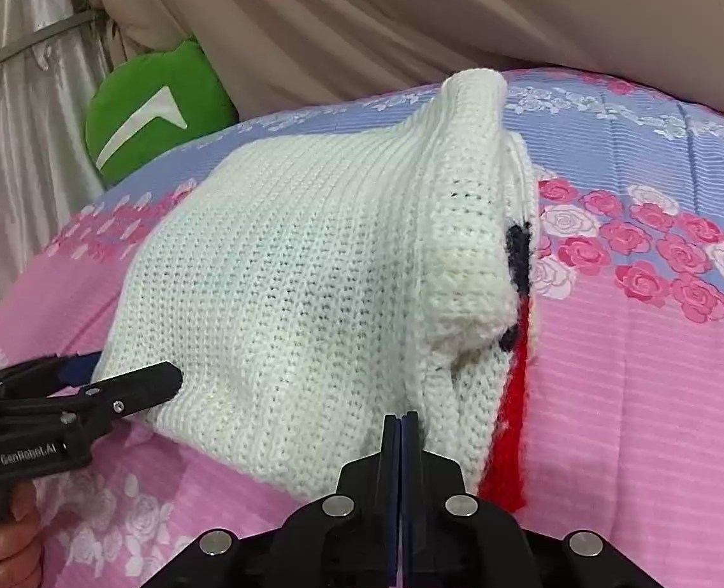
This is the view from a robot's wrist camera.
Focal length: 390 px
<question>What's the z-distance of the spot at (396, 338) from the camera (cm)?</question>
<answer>12.8 cm</answer>
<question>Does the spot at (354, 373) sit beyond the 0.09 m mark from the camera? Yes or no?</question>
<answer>Yes</answer>
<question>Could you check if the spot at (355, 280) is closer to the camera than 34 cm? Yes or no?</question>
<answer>Yes</answer>
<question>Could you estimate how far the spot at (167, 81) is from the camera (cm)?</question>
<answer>63.0 cm</answer>
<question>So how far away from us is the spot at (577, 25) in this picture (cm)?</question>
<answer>35.7 cm</answer>
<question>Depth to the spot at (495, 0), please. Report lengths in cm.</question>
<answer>38.1 cm</answer>
